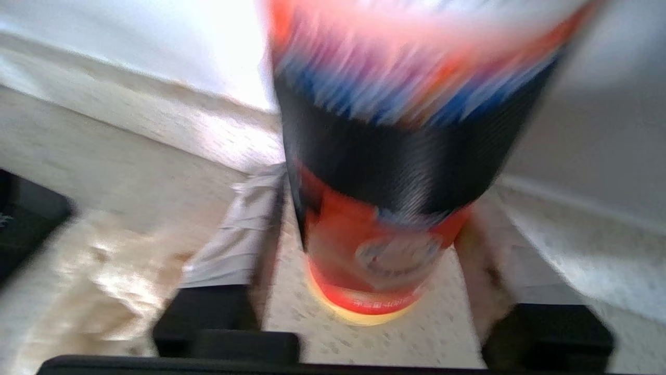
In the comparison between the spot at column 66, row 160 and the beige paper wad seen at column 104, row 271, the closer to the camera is the beige paper wad seen at column 104, row 271.
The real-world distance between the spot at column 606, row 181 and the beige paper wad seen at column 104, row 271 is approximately 206 millimetres.
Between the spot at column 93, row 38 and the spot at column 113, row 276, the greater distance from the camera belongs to the spot at column 93, row 38.
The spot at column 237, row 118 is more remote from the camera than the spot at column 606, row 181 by 47 millimetres.
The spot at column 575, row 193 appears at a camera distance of 140 millimetres.
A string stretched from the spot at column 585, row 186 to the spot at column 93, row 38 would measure 258 millimetres.
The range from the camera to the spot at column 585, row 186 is 135 millimetres.
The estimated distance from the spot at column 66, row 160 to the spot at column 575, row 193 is 286 millimetres.
